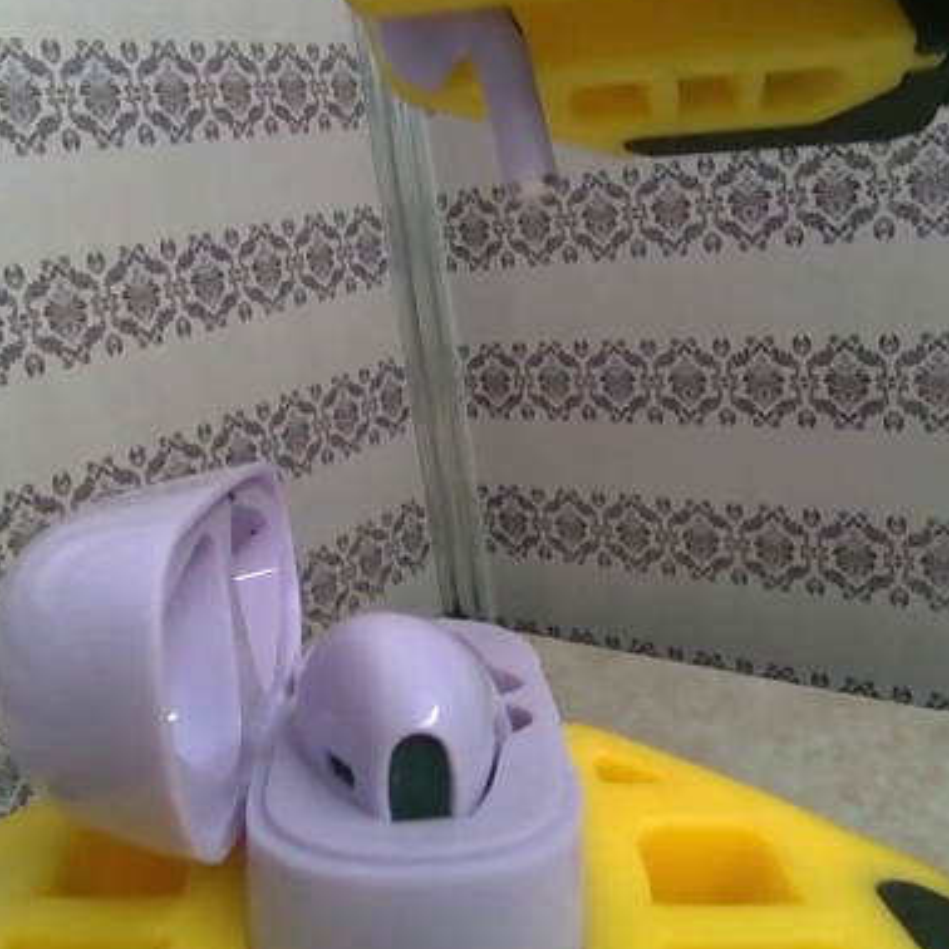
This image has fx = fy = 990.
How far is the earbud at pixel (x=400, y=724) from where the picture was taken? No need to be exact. around 0.06 m
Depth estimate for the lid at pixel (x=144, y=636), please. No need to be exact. around 0.06 m
